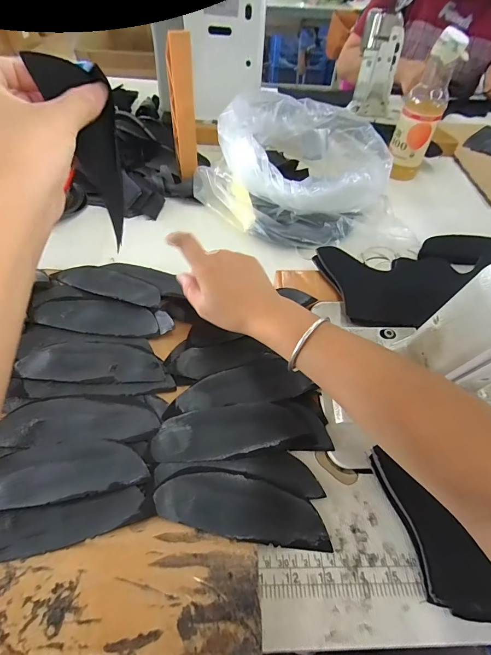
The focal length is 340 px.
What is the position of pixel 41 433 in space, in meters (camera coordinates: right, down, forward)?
(-0.178, 0.093, 0.301)

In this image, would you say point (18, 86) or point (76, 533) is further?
point (76, 533)

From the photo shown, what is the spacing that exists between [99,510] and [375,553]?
0.720 ft

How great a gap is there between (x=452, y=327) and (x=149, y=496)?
27.6 cm

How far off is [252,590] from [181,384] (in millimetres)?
176

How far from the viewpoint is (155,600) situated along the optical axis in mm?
241

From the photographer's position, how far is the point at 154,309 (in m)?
0.387

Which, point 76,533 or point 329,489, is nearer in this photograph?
point 76,533

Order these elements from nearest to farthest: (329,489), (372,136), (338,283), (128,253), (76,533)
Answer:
1. (76,533)
2. (329,489)
3. (338,283)
4. (128,253)
5. (372,136)

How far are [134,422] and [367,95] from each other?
786 mm

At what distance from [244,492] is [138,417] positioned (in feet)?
0.381

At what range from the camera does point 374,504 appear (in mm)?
291

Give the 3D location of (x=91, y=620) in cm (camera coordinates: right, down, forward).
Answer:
(-10.5, 20.0, 23.4)

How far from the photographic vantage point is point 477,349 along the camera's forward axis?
24.5 cm

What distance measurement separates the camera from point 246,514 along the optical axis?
0.906ft

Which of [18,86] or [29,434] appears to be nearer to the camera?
[18,86]

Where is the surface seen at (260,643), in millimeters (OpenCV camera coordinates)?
(10, 213, 231)

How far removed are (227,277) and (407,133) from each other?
47.5 cm

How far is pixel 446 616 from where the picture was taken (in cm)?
24.9

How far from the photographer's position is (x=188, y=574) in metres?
0.251

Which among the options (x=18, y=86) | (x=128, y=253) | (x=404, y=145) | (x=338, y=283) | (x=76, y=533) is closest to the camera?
(x=18, y=86)

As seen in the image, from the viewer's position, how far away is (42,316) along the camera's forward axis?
376mm

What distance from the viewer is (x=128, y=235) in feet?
1.606
